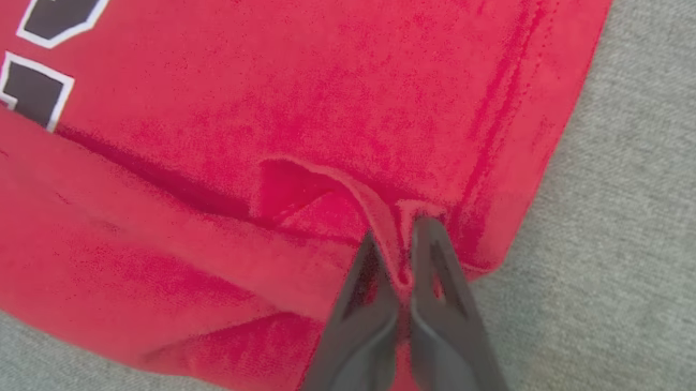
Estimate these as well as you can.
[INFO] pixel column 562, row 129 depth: 5 inches.
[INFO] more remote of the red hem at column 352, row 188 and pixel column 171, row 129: Pixel column 171, row 129.
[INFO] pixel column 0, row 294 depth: 6 inches.
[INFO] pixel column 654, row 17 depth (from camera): 5 inches.
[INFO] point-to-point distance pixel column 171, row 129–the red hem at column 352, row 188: 2 inches.
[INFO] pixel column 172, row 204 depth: 6 inches.
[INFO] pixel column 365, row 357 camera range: 3 inches.
